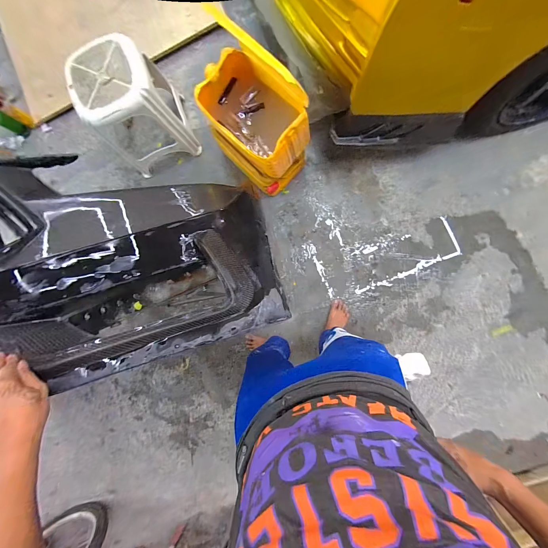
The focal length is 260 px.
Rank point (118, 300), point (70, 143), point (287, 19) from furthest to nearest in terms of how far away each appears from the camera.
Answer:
1. point (70, 143)
2. point (287, 19)
3. point (118, 300)

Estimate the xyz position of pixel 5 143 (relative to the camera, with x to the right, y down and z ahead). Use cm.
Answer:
(-160.8, -78.4, 158.1)

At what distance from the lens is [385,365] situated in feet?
1.753

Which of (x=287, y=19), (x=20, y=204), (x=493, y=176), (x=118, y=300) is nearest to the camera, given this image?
(x=20, y=204)

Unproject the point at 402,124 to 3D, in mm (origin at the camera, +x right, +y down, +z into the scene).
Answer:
(487, -564, 998)

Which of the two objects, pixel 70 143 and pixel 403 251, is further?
pixel 70 143

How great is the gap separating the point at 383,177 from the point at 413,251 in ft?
1.297

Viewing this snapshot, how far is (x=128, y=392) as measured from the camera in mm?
1474

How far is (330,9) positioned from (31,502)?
1267mm

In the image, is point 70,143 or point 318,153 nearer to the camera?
point 318,153

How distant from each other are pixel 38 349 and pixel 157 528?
1.630m

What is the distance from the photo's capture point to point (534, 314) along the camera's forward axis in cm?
121.5

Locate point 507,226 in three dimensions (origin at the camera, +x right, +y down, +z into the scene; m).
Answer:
(1.084, -0.219, 1.224)

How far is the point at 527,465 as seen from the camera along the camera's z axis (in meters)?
1.185

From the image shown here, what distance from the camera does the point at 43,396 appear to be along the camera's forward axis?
0.393 metres

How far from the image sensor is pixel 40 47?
1.401 meters

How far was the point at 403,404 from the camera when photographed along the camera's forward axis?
418 millimetres

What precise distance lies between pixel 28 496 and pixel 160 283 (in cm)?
44.9

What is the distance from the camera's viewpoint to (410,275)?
1271 millimetres

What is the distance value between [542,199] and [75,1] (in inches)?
97.35

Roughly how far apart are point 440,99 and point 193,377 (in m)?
1.740

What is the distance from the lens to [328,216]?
132.7 centimetres

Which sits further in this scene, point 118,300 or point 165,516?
point 165,516
